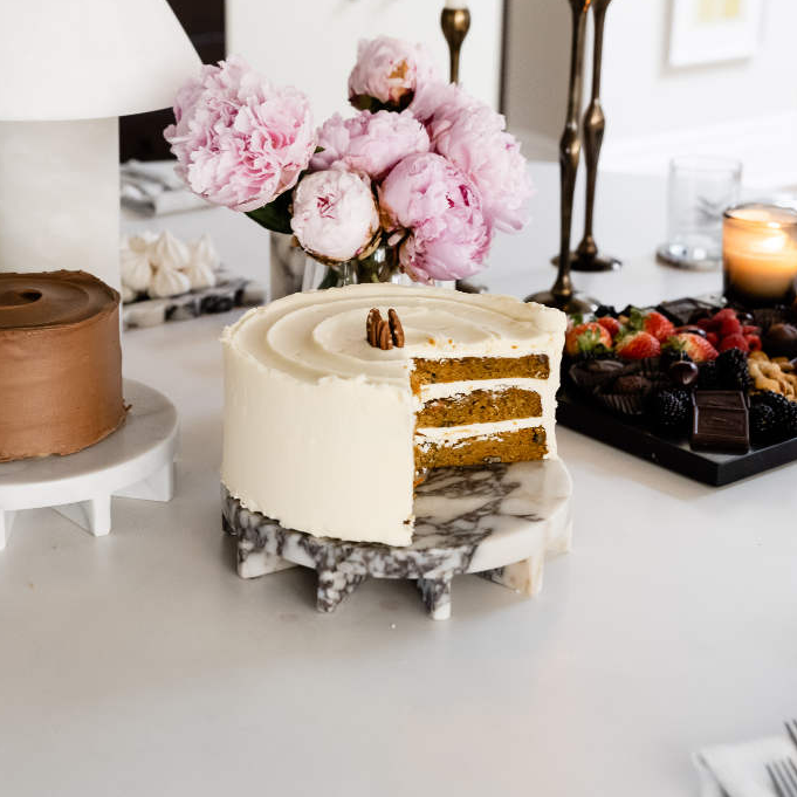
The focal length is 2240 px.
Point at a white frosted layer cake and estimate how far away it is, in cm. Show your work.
Location: (382, 402)
Endpoints: (225, 444), (558, 354)
Size in pixels = sqrt((558 - 225)^2 + (444 - 354)^2) = 345 px
Physical size: about 25.4 cm
Depth = focal length * physical size / size in pixels = 2240 * 25.4 / 345 = 164.9 cm
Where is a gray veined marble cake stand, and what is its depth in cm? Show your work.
Location: (440, 542)
Endpoints: (235, 561), (570, 516)
Size in pixels = sqrt((570 - 235)^2 + (561 - 516)^2) = 338 px
Physical size: about 24.4 cm
Depth = focal length * physical size / size in pixels = 2240 * 24.4 / 338 = 161.7 cm
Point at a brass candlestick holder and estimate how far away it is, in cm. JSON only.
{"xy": [570, 150], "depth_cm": 216.8}
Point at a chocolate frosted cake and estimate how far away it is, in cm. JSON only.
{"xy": [12, 366], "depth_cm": 169.2}
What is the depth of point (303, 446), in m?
1.602
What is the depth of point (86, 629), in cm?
161.1
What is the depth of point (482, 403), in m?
1.691
